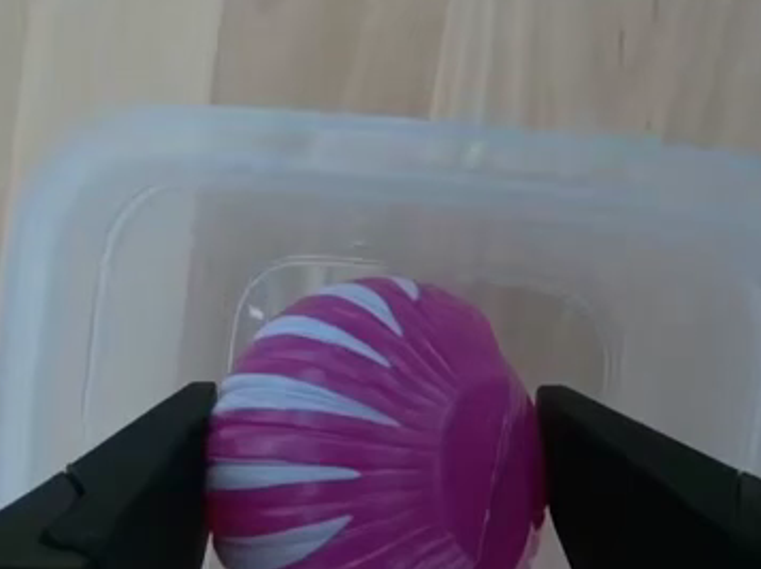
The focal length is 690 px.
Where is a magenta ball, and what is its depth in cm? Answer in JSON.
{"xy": [374, 478], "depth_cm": 8.3}
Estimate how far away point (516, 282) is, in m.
0.14
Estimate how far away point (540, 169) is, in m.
0.14
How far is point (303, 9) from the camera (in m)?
0.15
